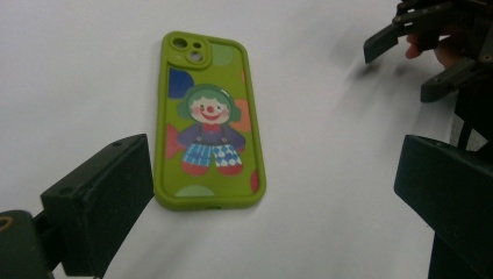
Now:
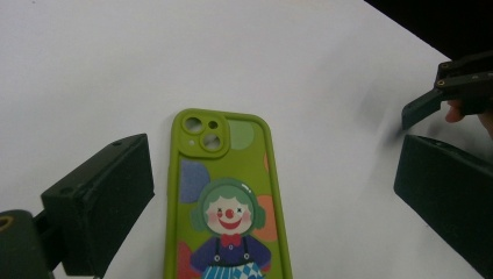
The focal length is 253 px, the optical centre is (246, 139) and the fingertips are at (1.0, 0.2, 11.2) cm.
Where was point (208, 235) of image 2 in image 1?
[192, 122]
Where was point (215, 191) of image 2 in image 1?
[198, 92]
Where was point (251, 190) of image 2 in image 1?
[229, 94]
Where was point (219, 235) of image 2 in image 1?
[201, 123]
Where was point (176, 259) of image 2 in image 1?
[165, 135]
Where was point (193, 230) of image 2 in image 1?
[179, 118]
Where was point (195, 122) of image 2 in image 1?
[182, 43]
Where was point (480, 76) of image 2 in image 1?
[429, 9]
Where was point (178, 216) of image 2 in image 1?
[167, 107]
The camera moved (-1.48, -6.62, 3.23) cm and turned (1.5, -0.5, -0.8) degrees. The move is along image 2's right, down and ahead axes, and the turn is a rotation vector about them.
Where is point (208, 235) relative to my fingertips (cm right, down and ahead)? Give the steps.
Same point in image 1: (192, 122)
Lens distortion: small
With the camera's turn undone = (192, 122) rotated by (-1.5, 0.5, 0.8) degrees = (195, 128)
Disparity in y = 128 - 235 = -107 px
Pixels from centre = 128 - 139 = -11 px
Depth = (focal length × move down - pixels from centre × move ahead) / disparity = (253 × (-6.62) - (-11) × 3.23) / (-107) = (-1674.86 - (-35.53)) / (-107) = -1639.33 / (-107) = 15.3 cm
Right of the camera = (x - centre x) × depth / focal length = (208 - 246) × 15.3 / 253 = -2.3 cm
Down from the camera = (y - centre y) × depth / focal length = (235 - 139) × 15.3 / 253 = 5.8 cm
Offset = (right, down, depth) - fingertips = (-2.3, 5.8, 15.3) - (1.0, 0.2, 11.2) = (-3.3, 5.6, 4.1) cm
Between the fingers? no
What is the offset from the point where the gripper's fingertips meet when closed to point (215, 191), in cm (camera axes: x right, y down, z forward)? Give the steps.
Same point in image 1: (198, 92)
Lens distortion: small
With the camera's turn undone = (198, 92) rotated by (-1.5, 0.5, 0.8) degrees = (201, 98)
Disparity in y = 98 - 191 = -93 px
Pixels from centre = 98 - 139 = -41 px
Depth = (focal length × move down - pixels from centre × move ahead) / disparity = (253 × (-6.62) - (-41) × 3.23) / (-93) = (-1674.86 - (-132.43)) / (-93) = -1542.43 / (-93) = 16.6 cm
Right of the camera = (x - centre x) × depth / focal length = (215 - 246) × 16.6 / 253 = -2.0 cm
Down from the camera = (y - centre y) × depth / focal length = (191 - 139) × 16.6 / 253 = 3.4 cm
Offset = (right, down, depth) - fingertips = (-2.0, 3.4, 16.6) - (1.0, 0.2, 11.2) = (-3.0, 3.2, 5.4) cm
Between the fingers? no
